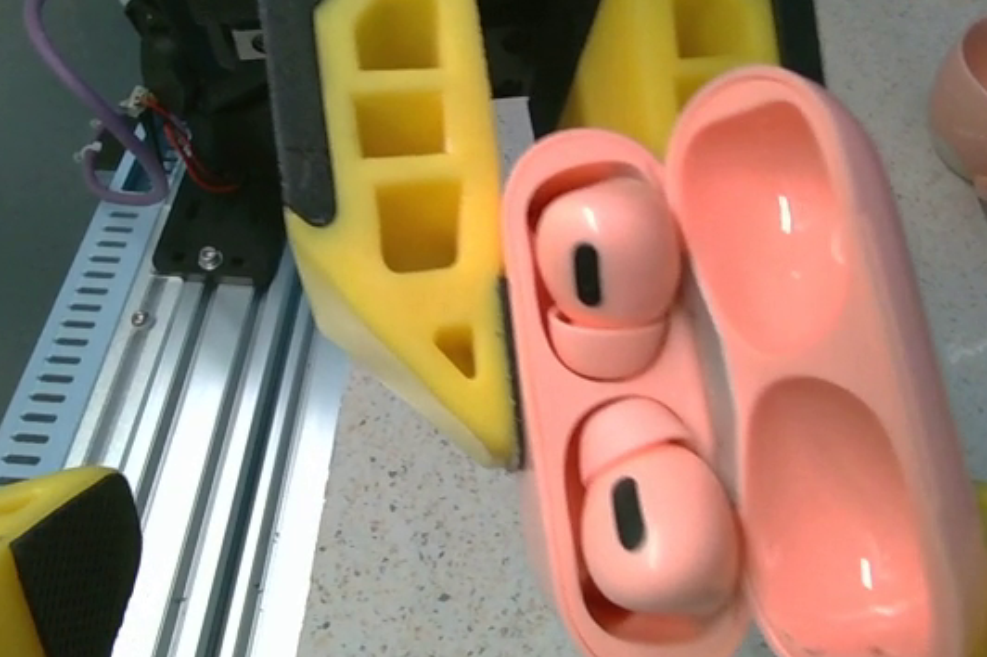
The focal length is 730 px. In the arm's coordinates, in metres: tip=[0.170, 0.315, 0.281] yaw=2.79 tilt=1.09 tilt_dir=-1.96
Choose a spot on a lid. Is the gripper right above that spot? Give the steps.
Lid: at (809, 338)
Going straight down, the gripper lands at: (488, 503)
Gap right in the picture ≈ 0.028 m
Gap up in the picture ≈ 0.004 m
Picture right, in the arm's axes = (cos(yaw), sin(yaw)) = (cos(2.79), sin(2.79)) = (-0.939, 0.344)
Picture up, in the arm's axes = (-sin(yaw), cos(yaw)) = (-0.344, -0.939)
Move = gap right · picture right + gap up · picture up = 0.028 · (-0.939, 0.344) + 0.004 · (-0.344, -0.939) = (-0.028, 0.006) m
Target = tip + move = (0.170, 0.315) + (-0.028, 0.006) = (0.142, 0.321) m
Distance to move = √((-0.028)² + 0.006²) = 0.029 m
Lined up (within 0.02 m)? 0.029 ≥ 0.02, so no
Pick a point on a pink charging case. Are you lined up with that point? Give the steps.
Pink charging case: at (622, 626)
Going straight down, the gripper lands at: (488, 503)
Gap right in the picture ≈ 0.013 m
Gap up in the picture ≈ -0.016 m
Picture right, in the arm's axes = (cos(yaw), sin(yaw)) = (cos(2.79), sin(2.79)) = (-0.939, 0.344)
Picture up, in the arm's axes = (-sin(yaw), cos(yaw)) = (-0.344, -0.939)
Move = gap right · picture right + gap up · picture up = 0.013 · (-0.939, 0.344) + (-0.016) · (-0.344, -0.939) = (-0.007, 0.019) m
Target = tip + move = (0.170, 0.315) + (-0.007, 0.019) = (0.163, 0.334) m
Distance to move = √((-0.007)² + 0.019²) = 0.02025 m
Lined up (within 0.02 m)? 0.02025 ≥ 0.02, so no
